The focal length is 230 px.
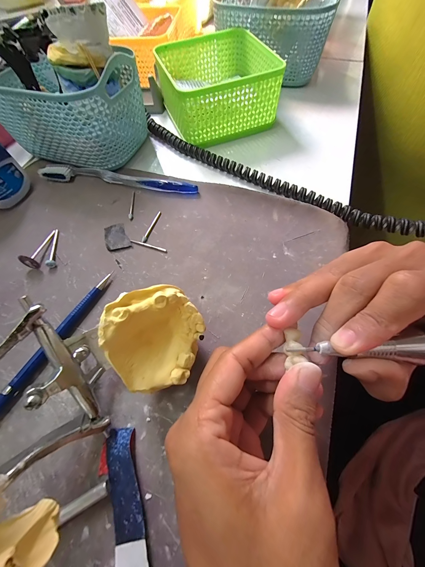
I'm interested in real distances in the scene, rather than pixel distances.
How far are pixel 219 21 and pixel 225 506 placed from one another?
0.49m

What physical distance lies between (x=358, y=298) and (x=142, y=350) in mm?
132

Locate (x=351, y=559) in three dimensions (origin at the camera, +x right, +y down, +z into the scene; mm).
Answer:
(184, 365, 300)

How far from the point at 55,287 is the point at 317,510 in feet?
0.77

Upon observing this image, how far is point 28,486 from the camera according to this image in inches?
5.61

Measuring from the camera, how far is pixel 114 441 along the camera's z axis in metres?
0.15

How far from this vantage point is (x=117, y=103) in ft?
0.77

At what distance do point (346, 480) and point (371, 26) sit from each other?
76.9 centimetres

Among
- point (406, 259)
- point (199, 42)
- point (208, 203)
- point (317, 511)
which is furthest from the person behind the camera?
point (199, 42)

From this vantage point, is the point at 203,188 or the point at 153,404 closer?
the point at 153,404

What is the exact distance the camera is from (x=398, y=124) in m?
0.44

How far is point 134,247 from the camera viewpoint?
22.4 centimetres

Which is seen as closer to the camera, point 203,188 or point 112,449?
point 112,449

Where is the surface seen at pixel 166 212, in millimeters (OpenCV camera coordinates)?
(-49, -75, 242)

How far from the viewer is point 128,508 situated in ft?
0.44

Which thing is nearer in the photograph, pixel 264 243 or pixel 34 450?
pixel 34 450

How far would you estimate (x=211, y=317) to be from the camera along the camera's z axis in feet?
0.62

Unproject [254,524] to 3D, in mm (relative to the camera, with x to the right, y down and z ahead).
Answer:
(15, 87, 82)

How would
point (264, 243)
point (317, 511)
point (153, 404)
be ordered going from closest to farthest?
1. point (317, 511)
2. point (153, 404)
3. point (264, 243)

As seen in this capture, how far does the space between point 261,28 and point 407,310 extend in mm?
395

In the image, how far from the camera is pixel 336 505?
1.065ft

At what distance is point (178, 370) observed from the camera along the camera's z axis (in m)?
0.14

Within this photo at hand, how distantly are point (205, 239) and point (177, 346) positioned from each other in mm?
114
